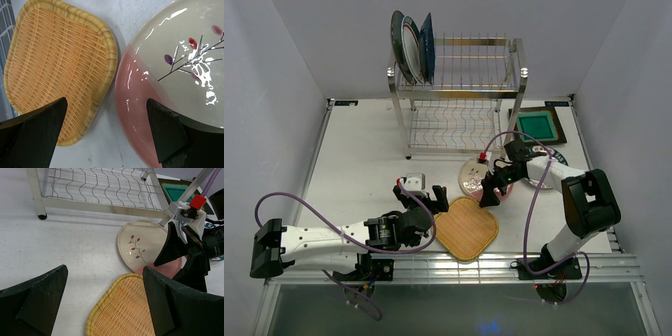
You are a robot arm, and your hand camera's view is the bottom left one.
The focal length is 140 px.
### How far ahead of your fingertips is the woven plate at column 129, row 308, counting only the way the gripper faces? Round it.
2cm

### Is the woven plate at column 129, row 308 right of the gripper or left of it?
right

